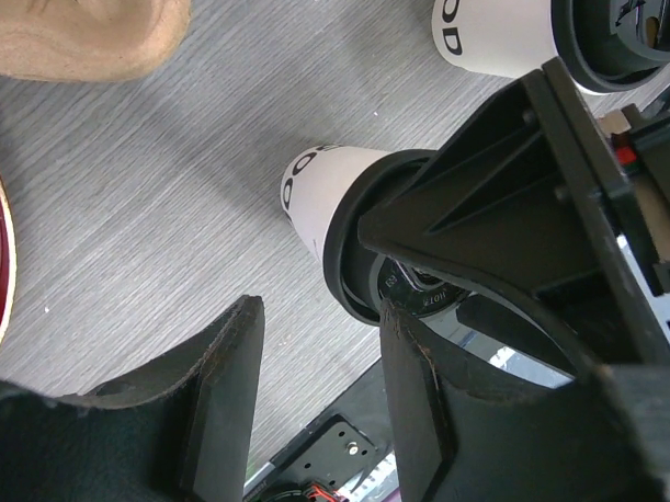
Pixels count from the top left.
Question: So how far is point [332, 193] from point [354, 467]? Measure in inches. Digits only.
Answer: 12.3

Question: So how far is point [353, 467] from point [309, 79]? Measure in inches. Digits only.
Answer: 13.5

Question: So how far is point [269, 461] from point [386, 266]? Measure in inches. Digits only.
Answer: 10.5

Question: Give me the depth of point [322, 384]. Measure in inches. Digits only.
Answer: 14.2

